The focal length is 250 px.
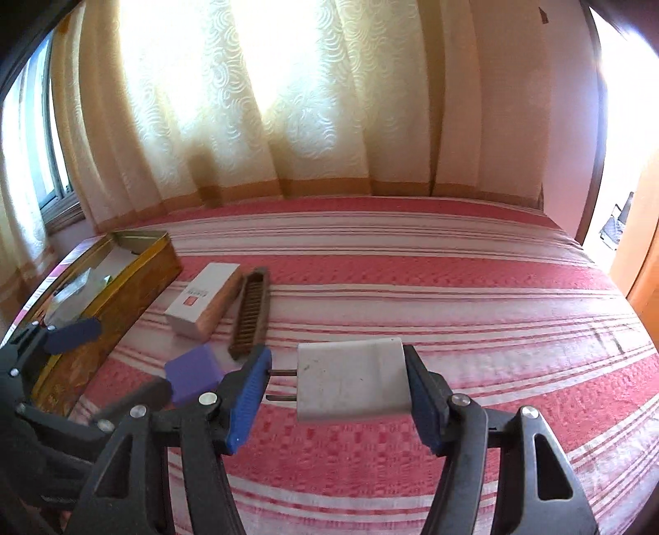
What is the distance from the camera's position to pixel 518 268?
0.237m

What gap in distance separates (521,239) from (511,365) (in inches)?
9.13

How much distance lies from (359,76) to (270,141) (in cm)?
18.1

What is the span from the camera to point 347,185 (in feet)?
1.304

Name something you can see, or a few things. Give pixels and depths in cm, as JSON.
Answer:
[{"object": "white plug adapter", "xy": [350, 381], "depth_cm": 9.7}]

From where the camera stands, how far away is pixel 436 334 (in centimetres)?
18.0

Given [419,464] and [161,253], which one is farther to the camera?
[161,253]

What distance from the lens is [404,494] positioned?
9.6 cm

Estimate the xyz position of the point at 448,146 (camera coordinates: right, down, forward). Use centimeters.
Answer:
(18.4, -21.8, 32.8)

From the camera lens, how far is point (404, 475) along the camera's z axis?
10.5cm

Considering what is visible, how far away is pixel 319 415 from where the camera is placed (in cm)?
9.0

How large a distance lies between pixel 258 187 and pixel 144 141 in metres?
0.253

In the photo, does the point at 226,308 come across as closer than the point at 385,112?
Yes

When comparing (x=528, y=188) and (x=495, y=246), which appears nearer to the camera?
(x=495, y=246)

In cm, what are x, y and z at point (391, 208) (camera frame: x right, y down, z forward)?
(8.8, -11.4, 36.3)

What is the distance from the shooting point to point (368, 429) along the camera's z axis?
130mm

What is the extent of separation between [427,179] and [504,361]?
32.6 cm

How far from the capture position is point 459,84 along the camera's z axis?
249mm
